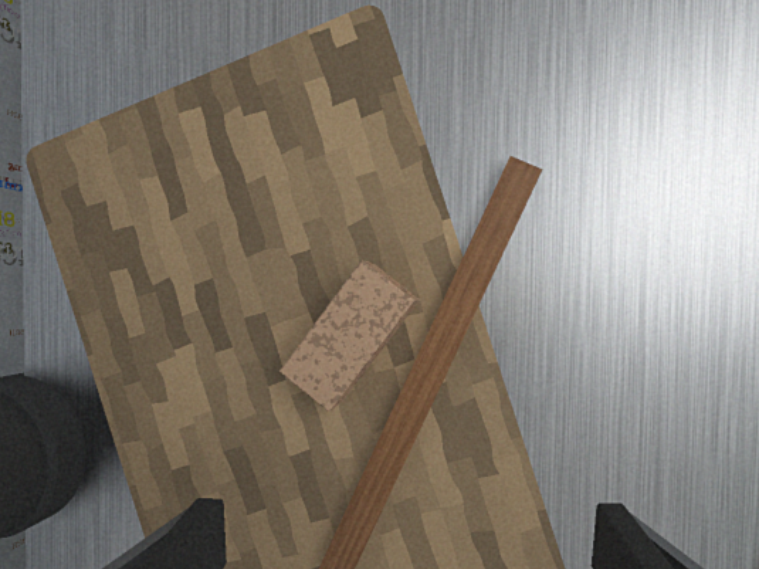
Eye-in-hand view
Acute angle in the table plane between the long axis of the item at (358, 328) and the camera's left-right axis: 52°
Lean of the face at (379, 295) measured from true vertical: 90°
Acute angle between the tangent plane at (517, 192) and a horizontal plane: 0°
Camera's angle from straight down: 13°
